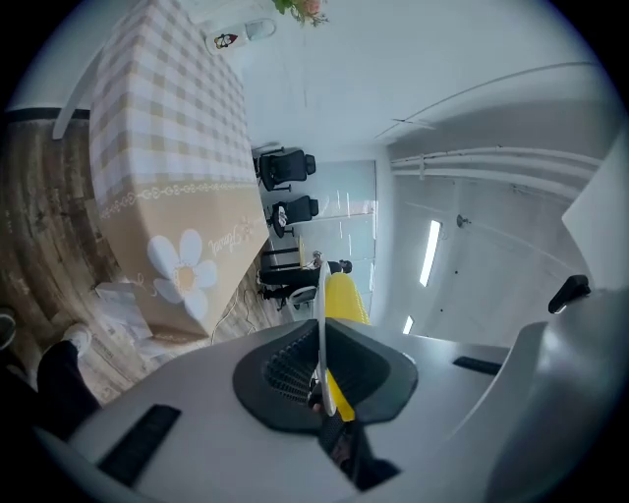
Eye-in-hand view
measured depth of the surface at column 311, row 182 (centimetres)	263
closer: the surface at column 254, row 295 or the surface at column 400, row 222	surface at column 254, row 295
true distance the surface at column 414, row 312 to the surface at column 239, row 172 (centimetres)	447
